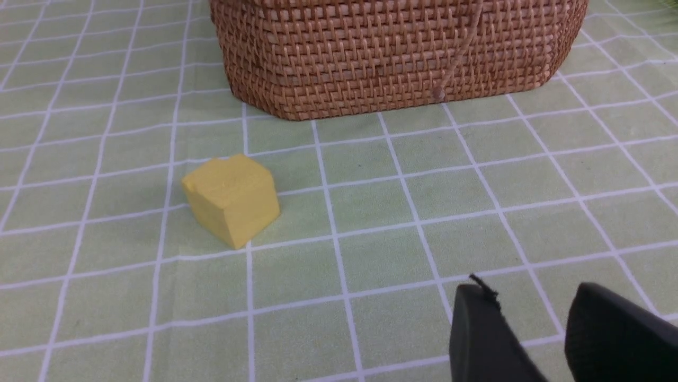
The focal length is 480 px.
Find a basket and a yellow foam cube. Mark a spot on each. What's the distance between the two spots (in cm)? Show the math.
Basket: pixel (328, 57), depth ≈ 30.9 cm
Yellow foam cube: pixel (229, 187), depth ≈ 24.7 cm
Offset in the image plane ≈ 9.8 cm
Depth offset = 30.9 − 24.7 = 6.2 cm
Straight-line distance = √(offset in the image plane² + depth offset²) = √(9.8² + 6.2²) = 11.6 cm
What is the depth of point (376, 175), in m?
0.298
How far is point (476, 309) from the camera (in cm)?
9.7
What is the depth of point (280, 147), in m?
0.320
